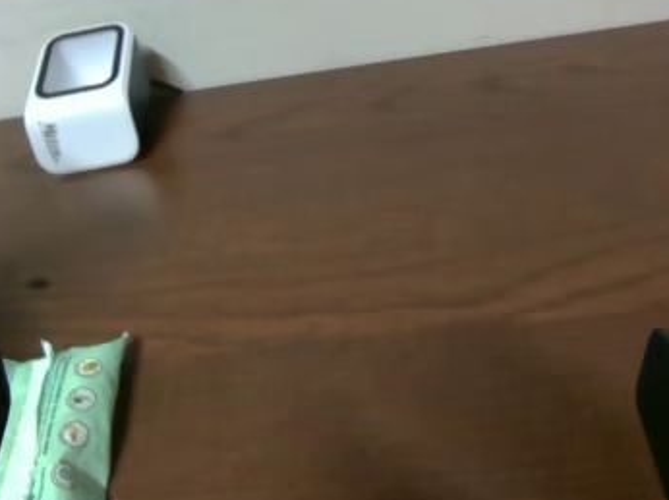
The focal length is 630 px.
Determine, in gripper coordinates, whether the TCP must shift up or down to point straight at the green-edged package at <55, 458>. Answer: You'd move down.
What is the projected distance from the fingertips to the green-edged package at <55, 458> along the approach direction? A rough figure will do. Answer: Still 0.11 m.
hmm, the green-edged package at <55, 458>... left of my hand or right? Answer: Left!
